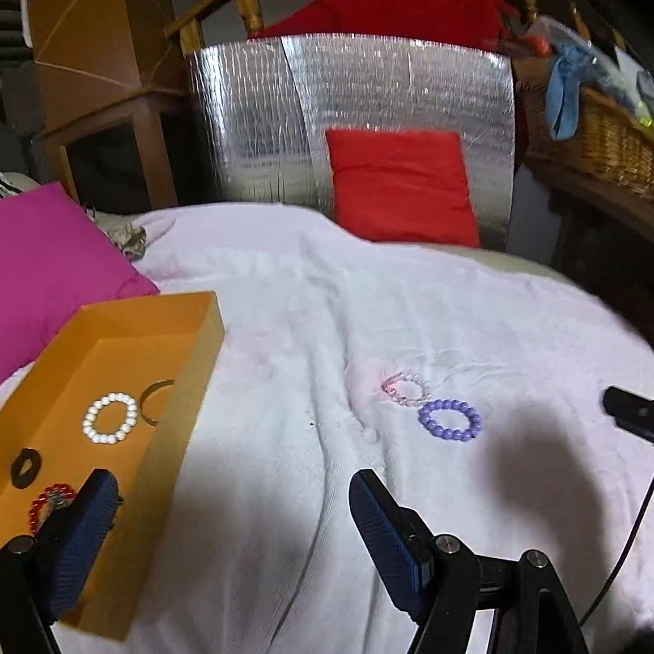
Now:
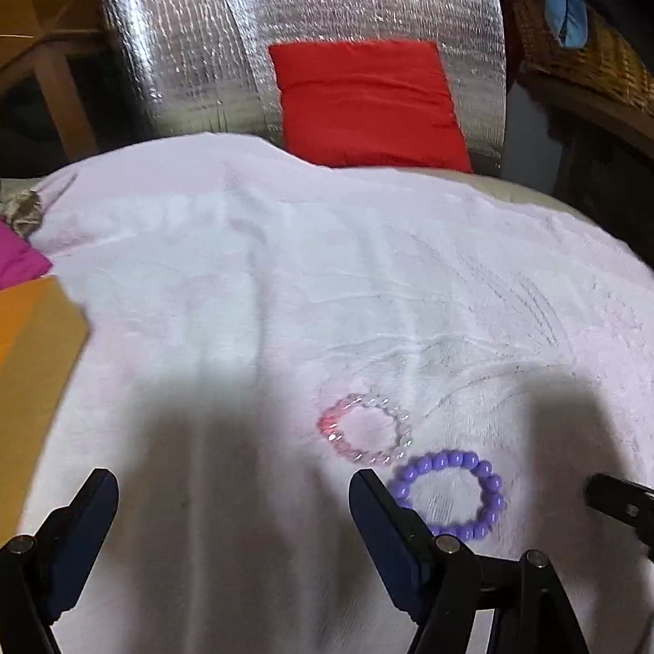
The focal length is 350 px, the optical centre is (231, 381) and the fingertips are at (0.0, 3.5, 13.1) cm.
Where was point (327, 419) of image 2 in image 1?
[386, 384]
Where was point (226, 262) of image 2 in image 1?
[311, 303]
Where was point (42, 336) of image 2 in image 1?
[209, 328]
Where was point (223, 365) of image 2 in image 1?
[324, 358]
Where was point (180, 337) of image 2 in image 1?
[291, 343]
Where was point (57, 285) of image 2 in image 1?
[215, 296]
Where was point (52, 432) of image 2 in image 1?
[208, 391]
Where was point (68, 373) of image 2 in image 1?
[215, 358]
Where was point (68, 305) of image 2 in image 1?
[218, 313]
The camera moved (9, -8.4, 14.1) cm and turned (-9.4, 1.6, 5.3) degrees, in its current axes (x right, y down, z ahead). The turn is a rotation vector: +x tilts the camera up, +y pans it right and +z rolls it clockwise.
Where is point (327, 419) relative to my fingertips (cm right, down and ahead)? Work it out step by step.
Match in image 1: (386, 384)
Lens distortion: small
With the camera's turn undone = (386, 384) rotated by (9.4, -1.6, -5.3) degrees = (374, 312)
Parallax in y = 312 - 419 = -107 px
Pixels from centre = 312 - 381 = -69 px
Depth = (focal length · move down - pixels from centre · move ahead) / parallax = (350 · (-8.4) - (-69) · 14.1) / (-107) = (-2940 - (-972.9)) / (-107) = -1967.1 / (-107) = 18.4 cm
Right of the camera ≈ 5.3 cm
Down from the camera ≈ 2.0 cm
From the fingertips = (right, down, depth) - fingertips = (5.3, 2.0, 18.4) - (0.0, 3.5, 13.1) = (5.3, -1.5, 5.3) cm
Between the fingers? no
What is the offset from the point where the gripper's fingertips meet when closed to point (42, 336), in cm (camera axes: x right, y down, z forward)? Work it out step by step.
Match in image 1: (209, 328)
Lens distortion: too large to triangulate
Depth ≈ 21.8 cm
Right of the camera ≈ -13.2 cm
Down from the camera ≈ -3.2 cm
From the fingertips = (right, down, depth) - fingertips = (-13.2, -3.2, 21.8) - (0.0, 3.5, 13.1) = (-13.2, -6.7, 8.7) cm
Between the fingers? no
